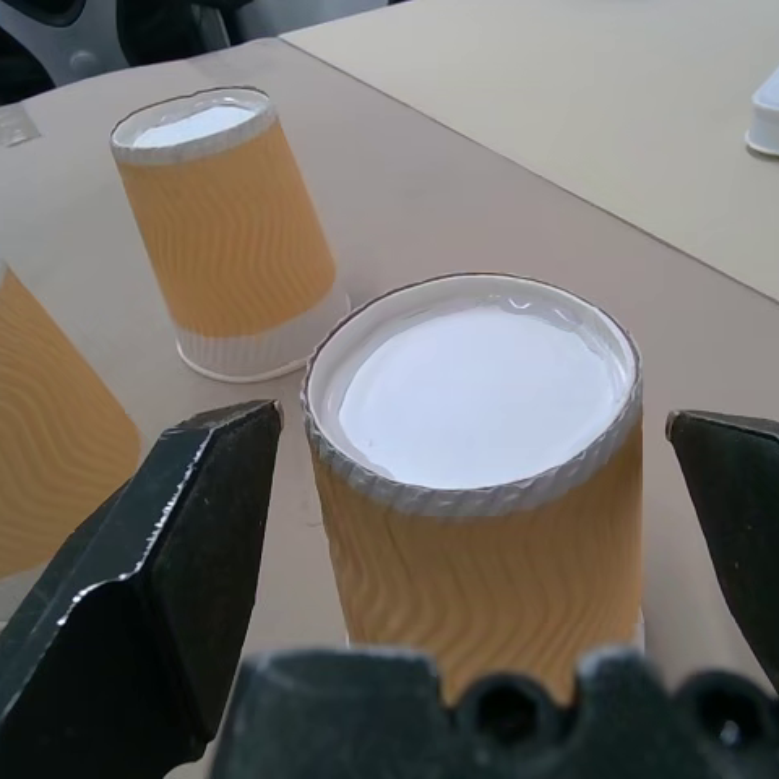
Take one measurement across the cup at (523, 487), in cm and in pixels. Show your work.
Actual span: about 4.8 cm
Edges: (317, 487), (640, 487)
Span in the image = 640 - 317 = 323 px
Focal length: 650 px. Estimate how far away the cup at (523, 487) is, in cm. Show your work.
Depth = focal length * actual span / span in the image = 650 * 4.8 / 323 = 9.7 cm
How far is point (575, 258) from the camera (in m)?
0.276
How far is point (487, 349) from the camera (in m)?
0.110
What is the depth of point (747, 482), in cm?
8.2
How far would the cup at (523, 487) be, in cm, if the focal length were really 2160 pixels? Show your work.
Depth = focal length * actual span / span in the image = 2160 * 4.8 / 323 = 32.1 cm
